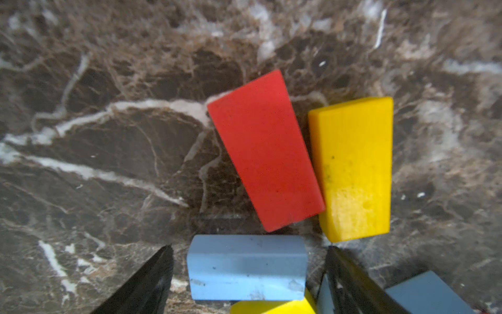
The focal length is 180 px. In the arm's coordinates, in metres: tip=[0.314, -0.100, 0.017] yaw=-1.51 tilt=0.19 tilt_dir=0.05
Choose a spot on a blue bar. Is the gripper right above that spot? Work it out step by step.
Blue bar: at (246, 267)
Spot straight below the gripper: (249, 255)
Gap right in the image ≈ -0.001 m
Gap up in the image ≈ 0.000 m
Image right, in the arm's axes = (cos(yaw), sin(yaw)) = (cos(-1.51), sin(-1.51)) = (0.061, -0.998)
Image up, in the arm's axes = (-sin(yaw), cos(yaw)) = (0.998, 0.061)
Move = gap right × image right + gap up × image up = -0.001 × (0.061, -0.998) + 0.000 × (0.998, 0.061) = (0.000, 0.001) m
New position = tip + move = (0.314, -0.100) + (0.000, 0.001) = (0.314, -0.099) m
Distance to move = √(0.000² + 0.001²) = 0.001 m
Lined up (within 0.02 m)? 0.001 < 0.02, so yes
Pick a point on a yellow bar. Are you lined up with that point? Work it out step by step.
Yellow bar: at (353, 168)
Spot straight below the gripper: (249, 255)
Gap right in the image ≈ 0.043 m
Gap up in the image ≈ 0.049 m
Image right, in the arm's axes = (cos(yaw), sin(yaw)) = (cos(-1.51), sin(-1.51)) = (0.061, -0.998)
Image up, in the arm's axes = (-sin(yaw), cos(yaw)) = (0.998, 0.061)
Move = gap right × image right + gap up × image up = 0.043 × (0.061, -0.998) + 0.049 × (0.998, 0.061) = (0.052, -0.040) m
New position = tip + move = (0.314, -0.100) + (0.052, -0.040) = (0.366, -0.140) m
Distance to move = √(0.052² + (-0.040)²) = 0.066 m
Lined up (within 0.02 m)? 0.066 ≥ 0.02, so no
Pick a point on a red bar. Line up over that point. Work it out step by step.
Red bar: at (264, 150)
Spot straight below the gripper: (249, 255)
Gap right in the image ≈ 0.007 m
Gap up in the image ≈ 0.058 m
Image right, in the arm's axes = (cos(yaw), sin(yaw)) = (cos(-1.51), sin(-1.51)) = (0.061, -0.998)
Image up, in the arm's axes = (-sin(yaw), cos(yaw)) = (0.998, 0.061)
Move = gap right × image right + gap up × image up = 0.007 × (0.061, -0.998) + 0.058 × (0.998, 0.061) = (0.058, -0.003) m
New position = tip + move = (0.314, -0.100) + (0.058, -0.003) = (0.372, -0.103) m
Distance to move = √(0.058² + (-0.003)²) = 0.058 m
Lined up before the move (within 0.02 m)? 0.058 ≥ 0.02, so no
